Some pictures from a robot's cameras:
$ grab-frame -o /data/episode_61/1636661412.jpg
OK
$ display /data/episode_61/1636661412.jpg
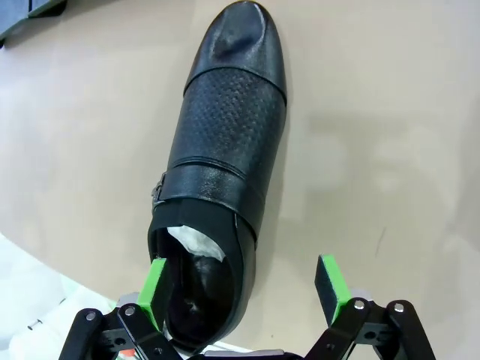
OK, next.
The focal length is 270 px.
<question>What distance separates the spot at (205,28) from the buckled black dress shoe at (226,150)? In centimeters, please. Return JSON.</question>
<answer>{"result_cm": 14.1}</answer>
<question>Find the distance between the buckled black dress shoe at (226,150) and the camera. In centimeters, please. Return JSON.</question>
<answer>{"result_cm": 16.9}</answer>
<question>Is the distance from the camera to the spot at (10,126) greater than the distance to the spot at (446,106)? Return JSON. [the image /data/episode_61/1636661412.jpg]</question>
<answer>{"result": true}</answer>
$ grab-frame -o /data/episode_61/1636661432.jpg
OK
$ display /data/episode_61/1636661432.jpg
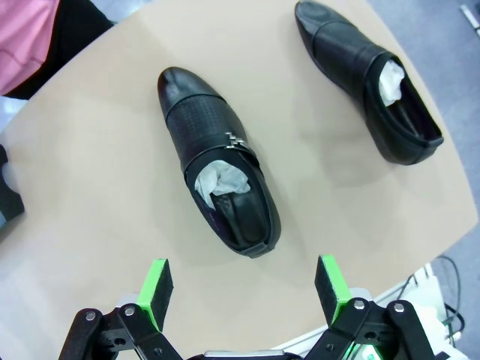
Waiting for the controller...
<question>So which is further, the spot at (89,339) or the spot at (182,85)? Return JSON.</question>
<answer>{"result": "spot at (182,85)"}</answer>
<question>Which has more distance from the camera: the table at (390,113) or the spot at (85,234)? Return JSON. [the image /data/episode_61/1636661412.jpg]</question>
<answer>{"result": "spot at (85,234)"}</answer>
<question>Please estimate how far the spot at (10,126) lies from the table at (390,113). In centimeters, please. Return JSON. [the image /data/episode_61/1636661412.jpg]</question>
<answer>{"result_cm": 55.5}</answer>
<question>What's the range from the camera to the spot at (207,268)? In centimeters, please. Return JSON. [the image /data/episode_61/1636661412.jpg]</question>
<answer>{"result_cm": 17.1}</answer>
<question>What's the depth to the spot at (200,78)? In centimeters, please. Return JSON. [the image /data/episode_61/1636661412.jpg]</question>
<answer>{"result_cm": 19.1}</answer>
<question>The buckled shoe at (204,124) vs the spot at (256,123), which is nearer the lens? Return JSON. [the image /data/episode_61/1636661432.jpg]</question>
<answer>{"result": "buckled shoe at (204,124)"}</answer>
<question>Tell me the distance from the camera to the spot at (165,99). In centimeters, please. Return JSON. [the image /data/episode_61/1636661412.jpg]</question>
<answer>{"result_cm": 25.0}</answer>
